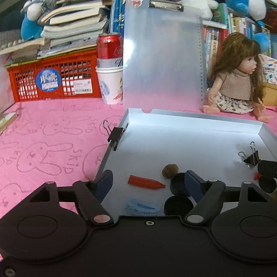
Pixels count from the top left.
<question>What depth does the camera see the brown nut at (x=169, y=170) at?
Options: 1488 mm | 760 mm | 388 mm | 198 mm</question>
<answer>198 mm</answer>
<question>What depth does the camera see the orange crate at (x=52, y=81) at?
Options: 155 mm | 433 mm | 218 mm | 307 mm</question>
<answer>433 mm</answer>
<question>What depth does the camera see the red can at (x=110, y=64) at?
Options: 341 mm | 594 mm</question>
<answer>341 mm</answer>
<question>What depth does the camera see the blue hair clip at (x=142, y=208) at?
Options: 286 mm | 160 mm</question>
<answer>160 mm</answer>
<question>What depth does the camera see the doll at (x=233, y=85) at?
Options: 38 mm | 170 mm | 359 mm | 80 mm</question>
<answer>359 mm</answer>
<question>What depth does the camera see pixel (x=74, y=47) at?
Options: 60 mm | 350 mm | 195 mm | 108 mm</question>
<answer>350 mm</answer>
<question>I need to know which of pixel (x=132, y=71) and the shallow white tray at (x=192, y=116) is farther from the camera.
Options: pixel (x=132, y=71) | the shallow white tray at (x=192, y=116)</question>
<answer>pixel (x=132, y=71)</answer>
